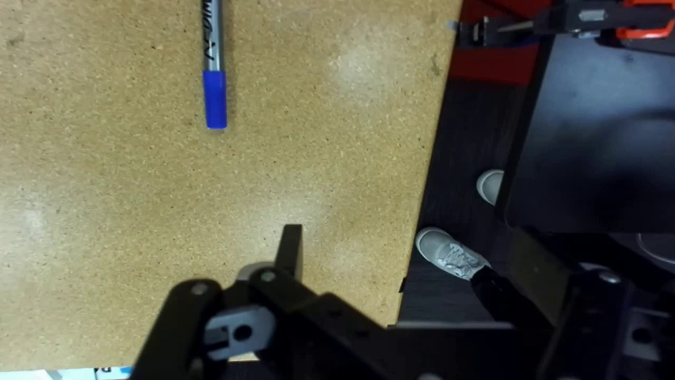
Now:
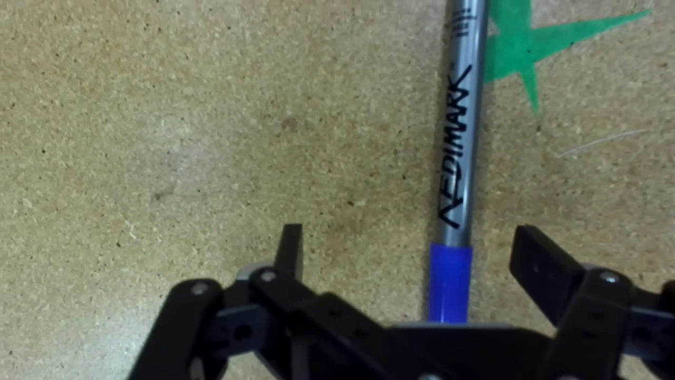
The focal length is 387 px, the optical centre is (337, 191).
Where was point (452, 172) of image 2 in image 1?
[207, 27]
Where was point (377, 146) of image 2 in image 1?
[165, 10]
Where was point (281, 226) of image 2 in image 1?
[109, 63]
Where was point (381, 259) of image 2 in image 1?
[177, 82]
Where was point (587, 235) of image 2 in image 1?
[288, 65]
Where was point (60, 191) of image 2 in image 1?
out of view
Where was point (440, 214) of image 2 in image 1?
[204, 52]
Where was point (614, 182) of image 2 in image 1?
[299, 35]
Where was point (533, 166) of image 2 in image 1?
[257, 25]
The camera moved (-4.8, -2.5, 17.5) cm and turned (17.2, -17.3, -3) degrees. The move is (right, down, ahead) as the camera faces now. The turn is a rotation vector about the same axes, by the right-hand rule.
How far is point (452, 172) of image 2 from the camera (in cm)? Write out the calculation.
Same point in image 1: (207, 27)
Lens distortion: small
Corrected for the turn = (207, 27) rotated by (-17.2, 17.3, 3) degrees = (339, 154)
Parallax in x = 339 - 452 = -113 px
Pixels from centre = 339 - 337 = 2 px
Depth = (focal length * move right - pixels from centre * move ahead) / parallax = (387 * (-4.8) - 2 * 17.5) / (-113) = (-1857.6 - 35) / (-113) = -1892.6 / (-113) = 16.7 cm
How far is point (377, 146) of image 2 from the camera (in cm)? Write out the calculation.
Same point in image 1: (165, 10)
Lens distortion: small
Corrected for the turn = (165, 10) rotated by (-17.2, 17.3, 3) degrees = (306, 142)
Parallax in x = 306 - 377 = -71 px
Pixels from centre = 306 - 337 = -31 px
Depth = (focal length * move right - pixels from centre * move ahead) / parallax = (387 * (-4.8) - (-31) * 17.5) / (-71) = (-1857.6 - (-542.5)) / (-71) = -1315.1 / (-71) = 18.5 cm
